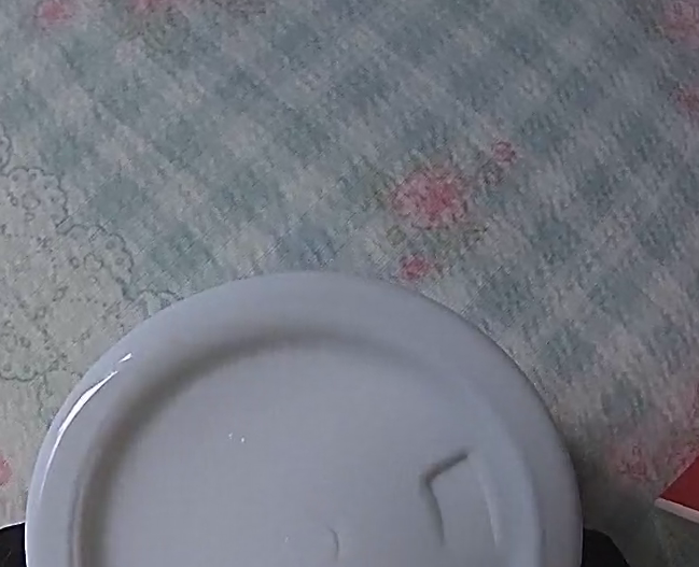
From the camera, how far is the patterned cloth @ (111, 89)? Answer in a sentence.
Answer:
The distance between the lens and the patterned cloth @ (111, 89) is 11.7 centimeters.
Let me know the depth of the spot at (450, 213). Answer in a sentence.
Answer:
The distance from the camera to the spot at (450, 213) is 11.6 centimeters.
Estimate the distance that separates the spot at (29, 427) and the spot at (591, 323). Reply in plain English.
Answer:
Straight-line distance, the spot at (29, 427) to the spot at (591, 323): 10.0 centimeters.
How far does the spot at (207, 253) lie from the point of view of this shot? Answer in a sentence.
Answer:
Looking through the camera, the spot at (207, 253) is about 11.1 centimeters away.
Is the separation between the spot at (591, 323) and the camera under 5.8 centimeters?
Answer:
nope
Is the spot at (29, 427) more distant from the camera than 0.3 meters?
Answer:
nope
